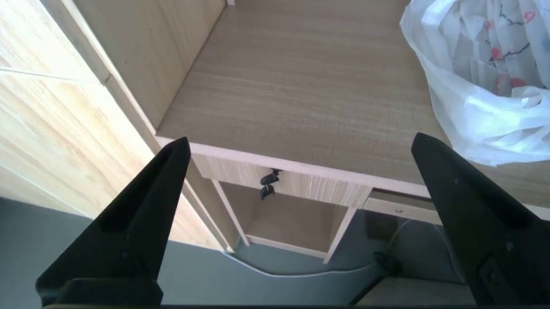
<question>Has the point at 335,157 got more than 200 mm of space between it and the camera?</question>
<answer>yes</answer>
<question>What's the z-distance of the point at 196,44 from the camera?</question>
<answer>499 mm</answer>
<question>From the camera, how far is the point at 546,114?</question>
<answer>322 mm</answer>
<question>Is the point at 369,183 nearer to the camera than the point at 397,271, or the other way round?</question>
<answer>the point at 369,183</answer>
<question>Depth estimate for the point at 186,119, please.</question>
<answer>435 mm</answer>
